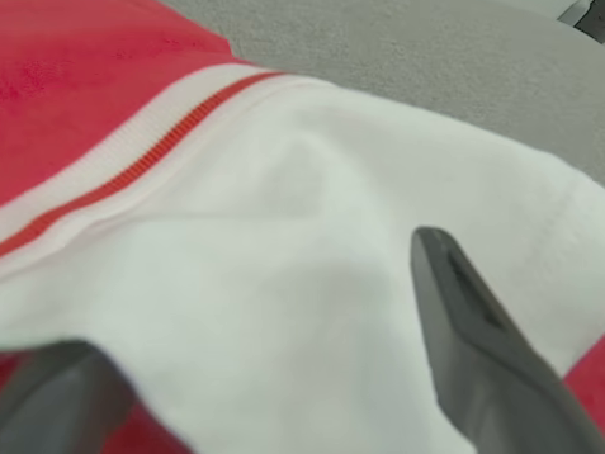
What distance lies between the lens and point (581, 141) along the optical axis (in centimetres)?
36.9

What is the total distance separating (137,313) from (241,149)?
41mm

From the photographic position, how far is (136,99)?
0.400ft

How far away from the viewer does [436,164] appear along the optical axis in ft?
0.412

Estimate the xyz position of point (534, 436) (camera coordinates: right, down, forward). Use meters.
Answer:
(0.026, 0.024, 0.071)

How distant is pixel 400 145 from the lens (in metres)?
0.125

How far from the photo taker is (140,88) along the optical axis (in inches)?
4.90

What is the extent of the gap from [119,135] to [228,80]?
0.027 meters

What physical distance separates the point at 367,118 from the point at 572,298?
0.052 meters

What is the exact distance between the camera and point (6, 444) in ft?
0.215

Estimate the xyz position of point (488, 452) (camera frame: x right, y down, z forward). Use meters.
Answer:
(0.023, 0.028, 0.078)

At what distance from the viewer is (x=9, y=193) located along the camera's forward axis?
0.101m

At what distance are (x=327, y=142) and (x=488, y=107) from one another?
229 millimetres

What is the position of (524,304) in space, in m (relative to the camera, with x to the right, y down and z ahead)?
(0.042, 0.015, 0.121)

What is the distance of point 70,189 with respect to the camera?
0.105m

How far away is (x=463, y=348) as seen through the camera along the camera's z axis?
0.083 metres
